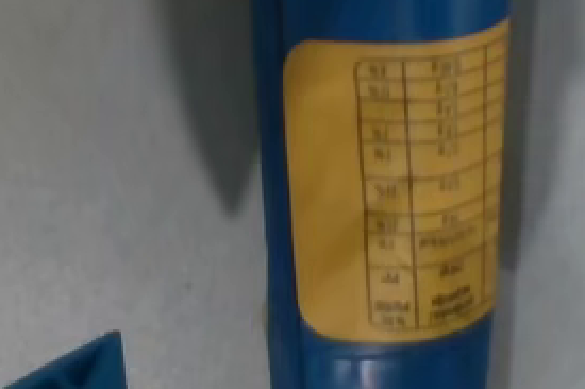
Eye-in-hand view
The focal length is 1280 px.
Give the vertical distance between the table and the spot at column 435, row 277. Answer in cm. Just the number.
2.9

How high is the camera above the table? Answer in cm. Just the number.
21.3

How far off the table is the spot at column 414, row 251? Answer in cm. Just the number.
3.0

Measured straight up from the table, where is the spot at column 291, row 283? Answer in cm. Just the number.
2.5

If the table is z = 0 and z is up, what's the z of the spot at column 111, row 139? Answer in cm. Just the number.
0.0

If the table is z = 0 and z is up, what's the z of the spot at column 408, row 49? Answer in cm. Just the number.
3.0

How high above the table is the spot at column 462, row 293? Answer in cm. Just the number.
2.7

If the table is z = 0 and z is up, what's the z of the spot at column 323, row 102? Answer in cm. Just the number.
2.8

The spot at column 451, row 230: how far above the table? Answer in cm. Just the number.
2.8

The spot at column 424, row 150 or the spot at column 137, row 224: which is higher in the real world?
spot at column 424, row 150

